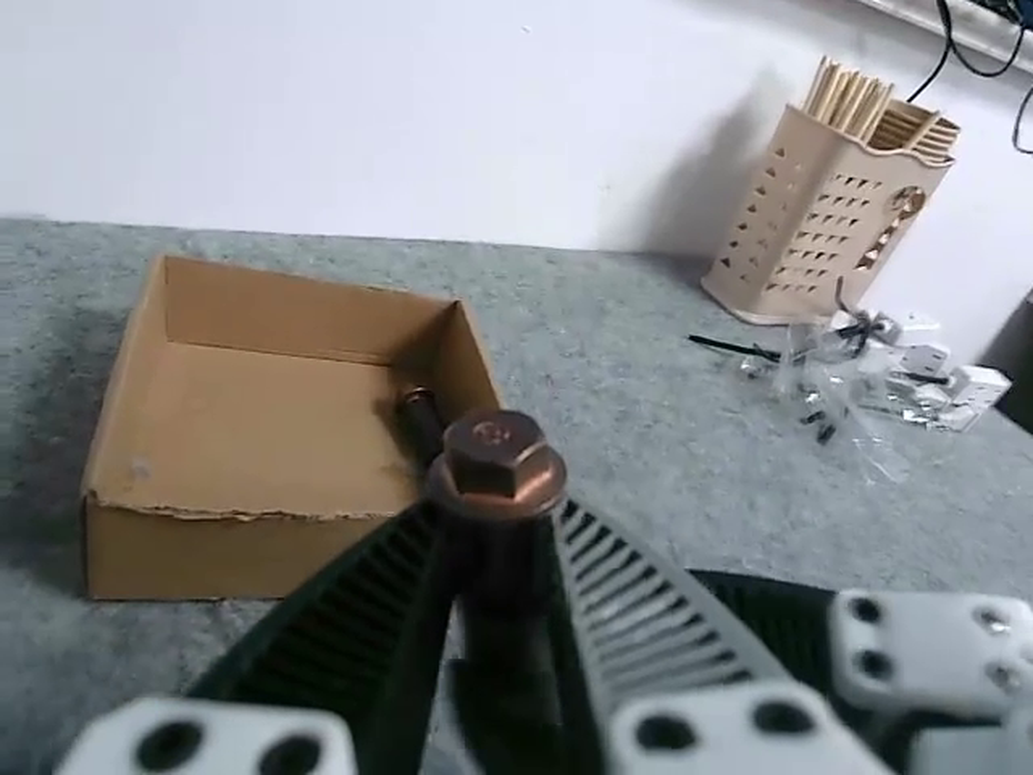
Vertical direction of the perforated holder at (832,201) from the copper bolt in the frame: up
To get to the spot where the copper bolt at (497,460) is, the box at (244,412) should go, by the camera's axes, 118 millimeters to the right, 0 millimeters down and 212 millimeters back.
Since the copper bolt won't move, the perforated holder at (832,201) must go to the left in the image to meet it.
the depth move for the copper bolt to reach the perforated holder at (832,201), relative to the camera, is farther
